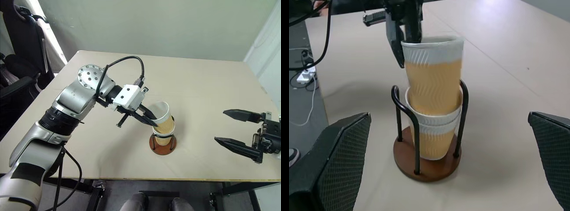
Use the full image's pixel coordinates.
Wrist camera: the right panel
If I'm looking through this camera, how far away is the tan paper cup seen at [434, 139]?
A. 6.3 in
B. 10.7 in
B
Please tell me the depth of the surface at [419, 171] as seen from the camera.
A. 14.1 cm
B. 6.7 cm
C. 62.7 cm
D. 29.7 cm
D
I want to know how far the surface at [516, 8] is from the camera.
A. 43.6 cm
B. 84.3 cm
B
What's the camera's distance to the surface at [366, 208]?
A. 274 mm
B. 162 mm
A
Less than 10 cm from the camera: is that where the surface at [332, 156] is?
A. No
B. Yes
B
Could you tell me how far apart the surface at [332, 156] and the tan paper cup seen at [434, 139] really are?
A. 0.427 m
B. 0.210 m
B
